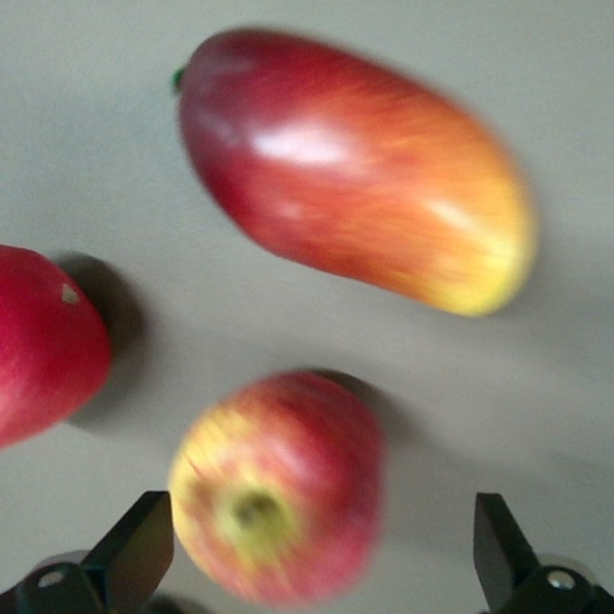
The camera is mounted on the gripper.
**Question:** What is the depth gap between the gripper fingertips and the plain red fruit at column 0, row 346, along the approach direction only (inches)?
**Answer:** 0.3in from the fingertips.

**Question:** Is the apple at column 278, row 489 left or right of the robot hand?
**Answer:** Left, I think.

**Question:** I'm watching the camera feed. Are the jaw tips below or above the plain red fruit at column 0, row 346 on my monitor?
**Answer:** In the photo, the jaw tips are below the plain red fruit at column 0, row 346.

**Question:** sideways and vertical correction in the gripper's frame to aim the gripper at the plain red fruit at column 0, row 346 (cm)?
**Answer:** Move the gripper 10.6cm left and 5.5cm up.

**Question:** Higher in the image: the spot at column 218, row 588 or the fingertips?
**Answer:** The fingertips are higher in the image.

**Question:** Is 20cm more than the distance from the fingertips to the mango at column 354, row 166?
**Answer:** yes

